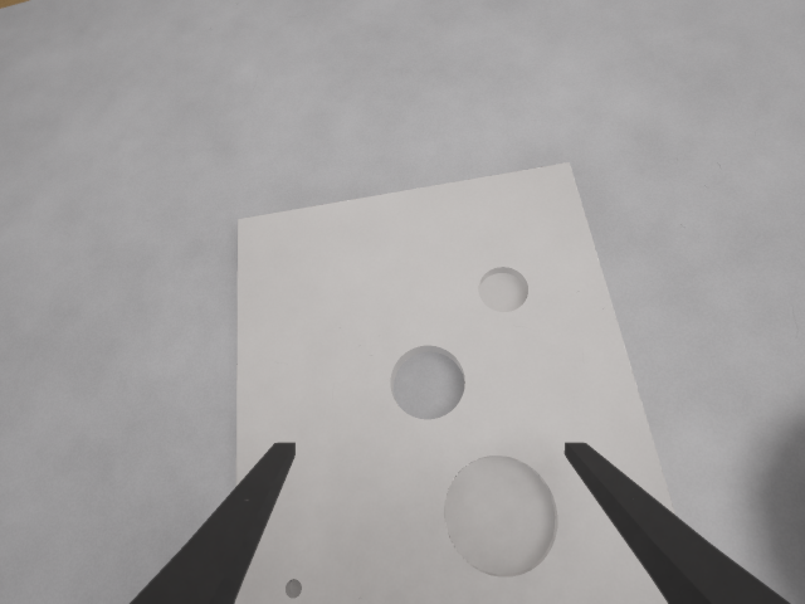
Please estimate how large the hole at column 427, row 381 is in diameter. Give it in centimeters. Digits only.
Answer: 2.6
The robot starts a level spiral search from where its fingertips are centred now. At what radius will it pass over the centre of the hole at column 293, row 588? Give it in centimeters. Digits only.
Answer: 5.9
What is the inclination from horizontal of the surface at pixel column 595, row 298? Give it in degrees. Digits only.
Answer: 0
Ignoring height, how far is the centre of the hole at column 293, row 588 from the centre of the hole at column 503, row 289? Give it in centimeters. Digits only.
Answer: 12.0
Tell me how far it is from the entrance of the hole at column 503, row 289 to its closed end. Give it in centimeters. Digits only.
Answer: 0.5
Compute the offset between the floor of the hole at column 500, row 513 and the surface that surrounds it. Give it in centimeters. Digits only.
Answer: 0.5
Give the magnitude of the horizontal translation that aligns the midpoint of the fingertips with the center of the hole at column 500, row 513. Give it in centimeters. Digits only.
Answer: 2.6
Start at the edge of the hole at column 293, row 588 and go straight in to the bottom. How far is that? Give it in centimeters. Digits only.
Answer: 0.4
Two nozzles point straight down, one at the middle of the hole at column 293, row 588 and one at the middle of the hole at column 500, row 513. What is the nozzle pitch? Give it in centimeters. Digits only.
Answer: 6.8
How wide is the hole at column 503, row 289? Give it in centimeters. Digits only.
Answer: 1.8
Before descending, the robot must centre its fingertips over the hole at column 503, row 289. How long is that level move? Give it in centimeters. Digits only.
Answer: 6.3
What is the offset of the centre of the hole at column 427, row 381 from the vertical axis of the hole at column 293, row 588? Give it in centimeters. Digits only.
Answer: 7.6
